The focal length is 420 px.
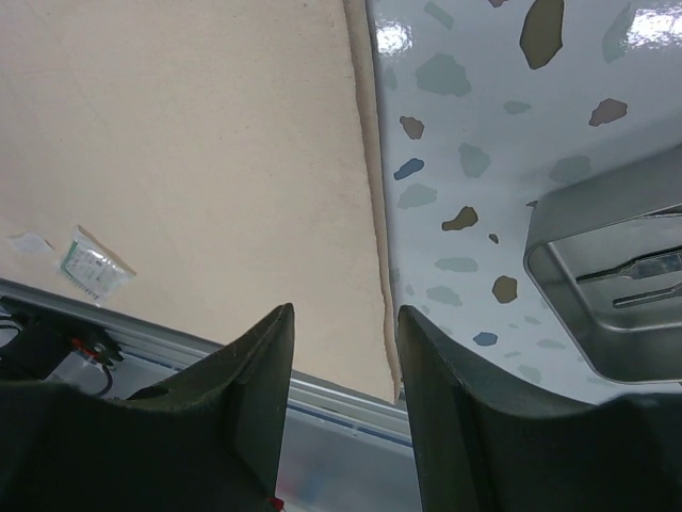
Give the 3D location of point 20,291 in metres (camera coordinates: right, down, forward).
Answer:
(-0.426, 0.038, 0.536)

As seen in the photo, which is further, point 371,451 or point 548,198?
point 371,451

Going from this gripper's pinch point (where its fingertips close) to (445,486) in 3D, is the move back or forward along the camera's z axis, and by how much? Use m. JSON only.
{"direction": "back", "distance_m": 0.070}

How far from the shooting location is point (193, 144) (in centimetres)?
21.3

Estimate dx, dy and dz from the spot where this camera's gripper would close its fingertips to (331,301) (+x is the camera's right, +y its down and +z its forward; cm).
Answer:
(-1.0, 0.6, 11.4)

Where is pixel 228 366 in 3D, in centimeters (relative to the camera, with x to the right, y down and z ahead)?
(-2.6, 2.2, 8.8)

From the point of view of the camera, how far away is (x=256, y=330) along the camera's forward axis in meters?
0.115

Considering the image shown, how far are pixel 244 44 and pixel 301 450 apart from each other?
502 mm

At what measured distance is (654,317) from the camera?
0.184 meters

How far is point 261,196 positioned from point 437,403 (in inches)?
6.37

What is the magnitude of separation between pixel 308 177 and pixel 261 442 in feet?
0.427

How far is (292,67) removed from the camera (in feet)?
0.523

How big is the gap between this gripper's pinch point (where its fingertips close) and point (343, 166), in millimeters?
69

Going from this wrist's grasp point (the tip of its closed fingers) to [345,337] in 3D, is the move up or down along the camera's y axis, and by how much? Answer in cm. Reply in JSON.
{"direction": "down", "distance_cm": 3.3}

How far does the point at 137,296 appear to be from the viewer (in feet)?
1.245

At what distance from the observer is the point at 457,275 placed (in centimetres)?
21.4

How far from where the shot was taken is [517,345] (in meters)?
0.235

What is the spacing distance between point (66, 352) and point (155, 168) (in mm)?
448

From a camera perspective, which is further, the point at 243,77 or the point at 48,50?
the point at 48,50

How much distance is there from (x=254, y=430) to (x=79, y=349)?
24.08 inches

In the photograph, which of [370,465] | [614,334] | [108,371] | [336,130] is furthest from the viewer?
[108,371]

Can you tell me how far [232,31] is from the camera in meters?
0.158

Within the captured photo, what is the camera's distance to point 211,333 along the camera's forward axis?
0.377 m

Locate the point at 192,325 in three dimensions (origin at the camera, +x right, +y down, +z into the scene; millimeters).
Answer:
(-143, 58, 381)

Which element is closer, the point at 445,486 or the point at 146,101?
the point at 445,486

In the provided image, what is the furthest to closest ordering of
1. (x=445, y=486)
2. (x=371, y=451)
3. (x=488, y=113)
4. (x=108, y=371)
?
(x=108, y=371) → (x=371, y=451) → (x=488, y=113) → (x=445, y=486)

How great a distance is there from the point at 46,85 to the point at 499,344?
288mm
